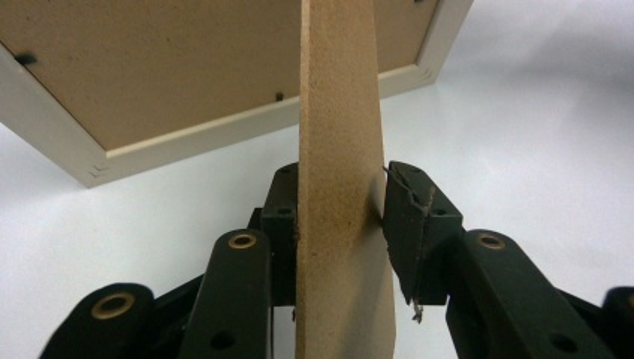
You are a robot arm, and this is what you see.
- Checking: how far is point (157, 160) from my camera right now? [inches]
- Its depth is about 8.0 inches.
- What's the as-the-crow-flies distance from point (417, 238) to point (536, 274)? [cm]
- 2.4 centimeters or so.
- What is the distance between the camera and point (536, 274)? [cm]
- It's 6.0 centimeters away.
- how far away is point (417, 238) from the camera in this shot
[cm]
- I'd estimate 7.7 centimeters.
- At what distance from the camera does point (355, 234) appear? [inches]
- About 3.4 inches from the camera.
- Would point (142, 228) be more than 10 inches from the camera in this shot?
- No
